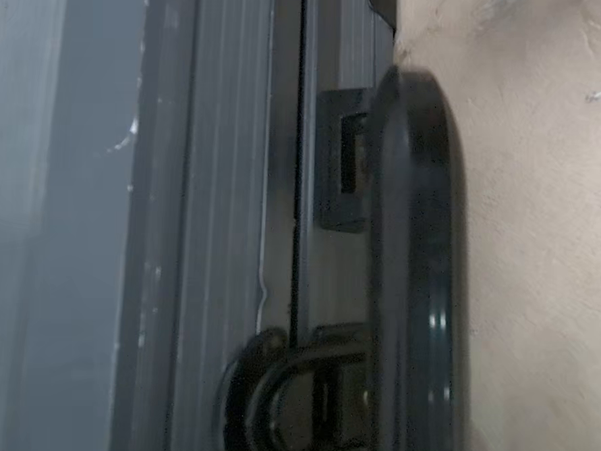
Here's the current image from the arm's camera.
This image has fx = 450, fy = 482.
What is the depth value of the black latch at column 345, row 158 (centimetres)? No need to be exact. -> around 11 cm
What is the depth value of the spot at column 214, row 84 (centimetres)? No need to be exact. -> around 10 cm
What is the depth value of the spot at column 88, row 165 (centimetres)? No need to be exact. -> around 10 cm
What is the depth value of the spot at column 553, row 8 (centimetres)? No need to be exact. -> around 11 cm
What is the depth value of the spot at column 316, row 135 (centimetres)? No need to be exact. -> around 11 cm
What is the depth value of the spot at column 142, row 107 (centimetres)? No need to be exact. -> around 9 cm
